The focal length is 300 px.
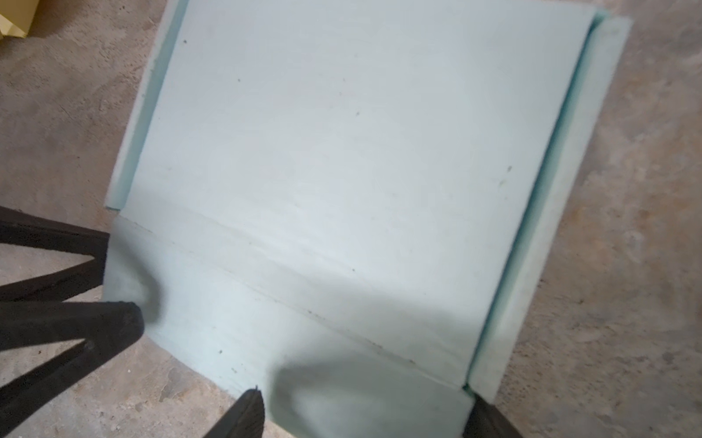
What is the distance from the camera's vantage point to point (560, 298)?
0.355 ft

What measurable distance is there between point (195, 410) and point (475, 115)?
0.18 m

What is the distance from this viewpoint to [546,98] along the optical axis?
0.268 ft

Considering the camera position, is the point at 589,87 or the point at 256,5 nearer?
the point at 589,87

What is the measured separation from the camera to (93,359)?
10.1cm

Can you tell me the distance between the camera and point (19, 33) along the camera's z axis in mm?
207

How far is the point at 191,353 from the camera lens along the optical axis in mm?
111

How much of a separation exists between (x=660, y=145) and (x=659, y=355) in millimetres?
69

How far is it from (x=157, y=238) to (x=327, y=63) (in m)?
0.09

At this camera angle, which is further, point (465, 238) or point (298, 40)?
point (298, 40)

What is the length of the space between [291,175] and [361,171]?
25 millimetres

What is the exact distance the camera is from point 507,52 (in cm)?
8.6

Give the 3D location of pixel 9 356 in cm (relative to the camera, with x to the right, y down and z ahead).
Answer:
(-22.8, 8.5, 19.5)

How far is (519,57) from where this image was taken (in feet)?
0.28

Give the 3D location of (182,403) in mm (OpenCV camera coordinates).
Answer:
(-88, 91, 151)

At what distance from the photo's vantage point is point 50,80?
0.21 metres

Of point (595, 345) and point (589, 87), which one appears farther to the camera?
point (595, 345)

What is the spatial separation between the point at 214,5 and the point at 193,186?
69 millimetres

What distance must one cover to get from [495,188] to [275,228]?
7.0cm

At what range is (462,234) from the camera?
0.273ft

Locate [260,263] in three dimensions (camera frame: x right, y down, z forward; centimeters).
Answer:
(-3.2, 1.5, 10.3)
